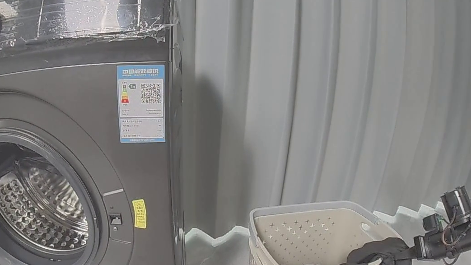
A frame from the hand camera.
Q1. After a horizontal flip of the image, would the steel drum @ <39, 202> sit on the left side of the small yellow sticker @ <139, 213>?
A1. no

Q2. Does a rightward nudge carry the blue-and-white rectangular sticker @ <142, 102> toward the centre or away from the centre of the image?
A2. toward the centre

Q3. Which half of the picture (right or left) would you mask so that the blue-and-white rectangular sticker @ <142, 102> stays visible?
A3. right

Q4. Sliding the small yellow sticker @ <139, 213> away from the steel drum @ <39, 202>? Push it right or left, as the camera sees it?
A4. right

